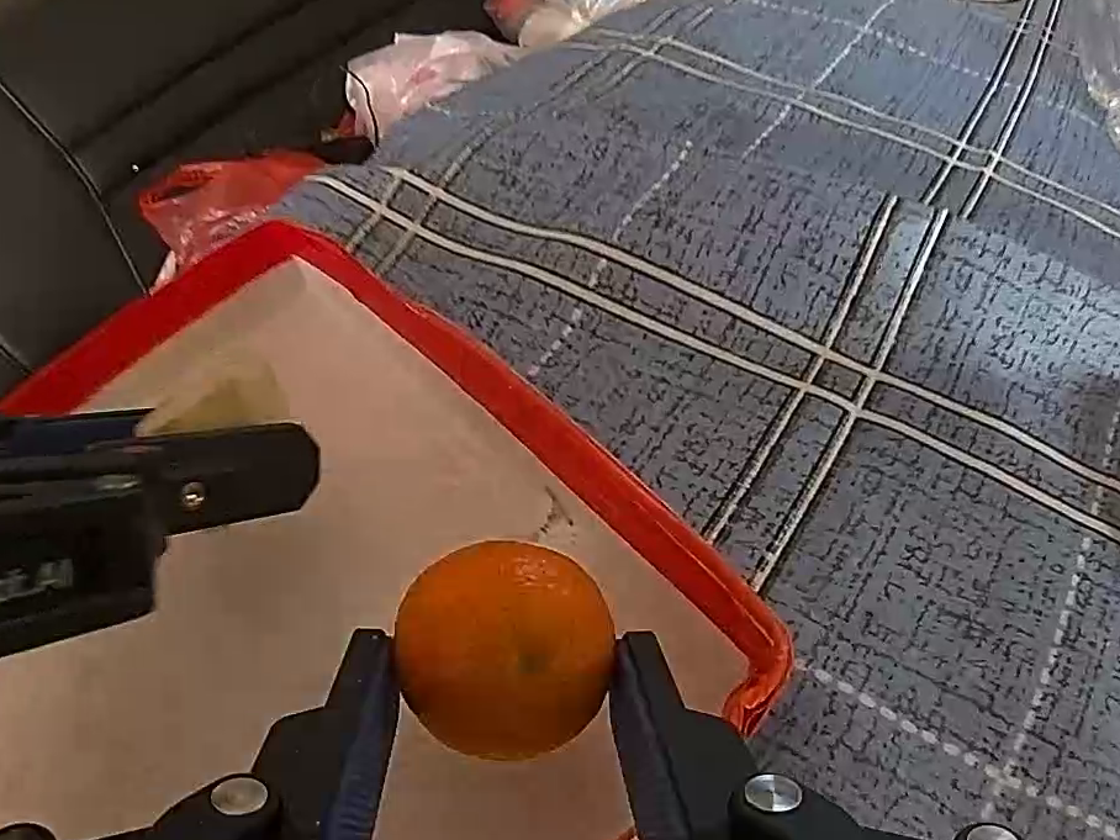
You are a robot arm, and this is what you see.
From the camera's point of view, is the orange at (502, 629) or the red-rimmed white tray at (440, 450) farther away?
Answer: The red-rimmed white tray, it's more distant.
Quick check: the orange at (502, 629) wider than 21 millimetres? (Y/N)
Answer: Y.
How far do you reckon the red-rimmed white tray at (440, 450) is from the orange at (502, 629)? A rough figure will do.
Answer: 4 inches or so.
